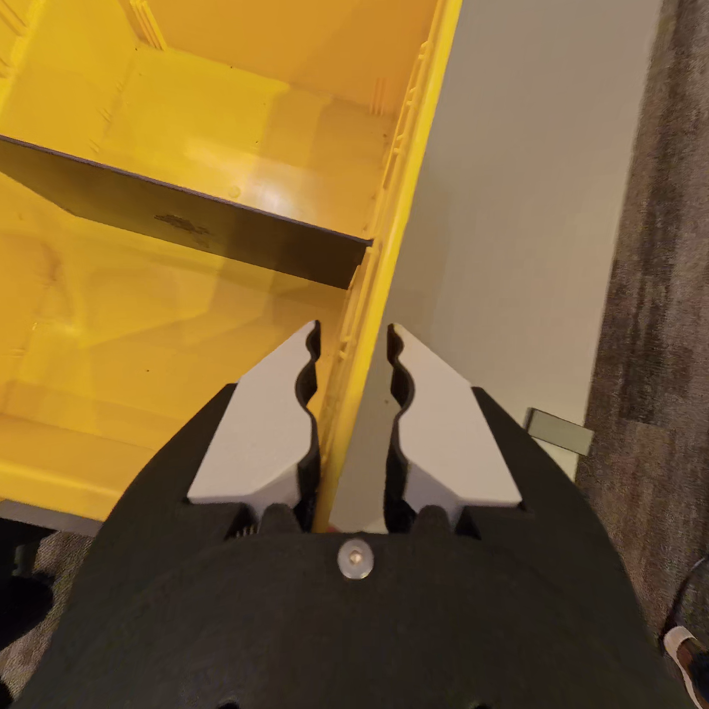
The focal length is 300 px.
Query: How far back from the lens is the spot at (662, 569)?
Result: around 0.906m
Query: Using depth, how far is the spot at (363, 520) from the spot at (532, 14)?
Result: around 0.391m
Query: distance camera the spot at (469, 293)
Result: around 0.208m
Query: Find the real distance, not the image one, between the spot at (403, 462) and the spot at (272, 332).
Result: around 0.144m
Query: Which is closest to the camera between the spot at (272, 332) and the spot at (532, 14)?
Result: the spot at (272, 332)
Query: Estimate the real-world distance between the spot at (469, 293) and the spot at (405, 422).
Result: around 0.156m
